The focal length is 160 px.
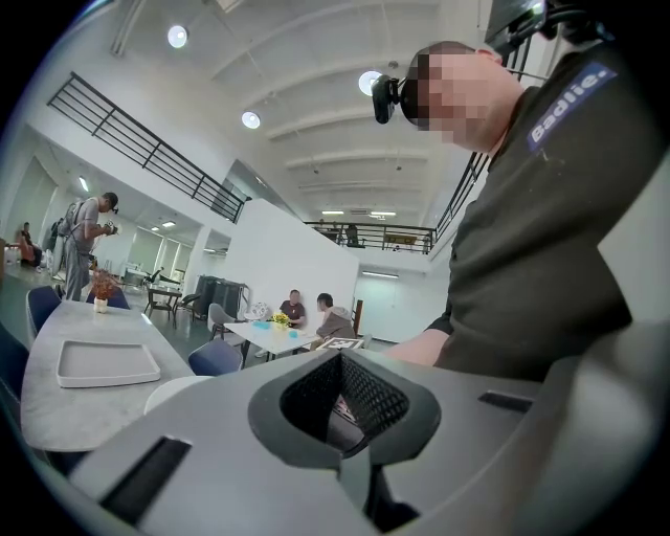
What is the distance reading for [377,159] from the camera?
4392 mm

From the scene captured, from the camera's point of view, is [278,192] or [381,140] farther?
[278,192]

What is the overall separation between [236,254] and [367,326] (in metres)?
4.343

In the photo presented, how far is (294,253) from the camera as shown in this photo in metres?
3.309

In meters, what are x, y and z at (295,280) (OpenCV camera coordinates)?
(-0.852, 0.218, 3.152)

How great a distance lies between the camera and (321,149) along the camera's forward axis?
176.94 inches

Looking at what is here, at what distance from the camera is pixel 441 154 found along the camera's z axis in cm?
308.7

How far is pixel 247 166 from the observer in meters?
4.265

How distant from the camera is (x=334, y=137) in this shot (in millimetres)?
4029

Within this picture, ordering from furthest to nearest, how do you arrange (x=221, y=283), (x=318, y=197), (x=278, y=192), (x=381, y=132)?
(x=318, y=197) → (x=278, y=192) → (x=381, y=132) → (x=221, y=283)

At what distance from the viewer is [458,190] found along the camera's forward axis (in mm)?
2387

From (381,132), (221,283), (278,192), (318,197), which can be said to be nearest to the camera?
(221,283)

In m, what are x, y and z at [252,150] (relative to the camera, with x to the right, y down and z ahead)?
(-2.781, -3.915, 4.103)

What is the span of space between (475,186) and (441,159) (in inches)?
111.14

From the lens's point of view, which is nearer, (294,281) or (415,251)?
(294,281)

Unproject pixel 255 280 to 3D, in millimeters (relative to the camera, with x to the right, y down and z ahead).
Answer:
(-1872, 246, 3390)

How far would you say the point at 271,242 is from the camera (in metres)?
3.549

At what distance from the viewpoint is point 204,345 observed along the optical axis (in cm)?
69.3

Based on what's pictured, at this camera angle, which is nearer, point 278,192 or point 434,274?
point 434,274

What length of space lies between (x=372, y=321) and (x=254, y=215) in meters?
4.678

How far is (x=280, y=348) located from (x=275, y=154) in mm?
6498

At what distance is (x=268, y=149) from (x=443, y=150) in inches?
215.44

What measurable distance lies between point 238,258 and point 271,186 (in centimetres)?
316.9
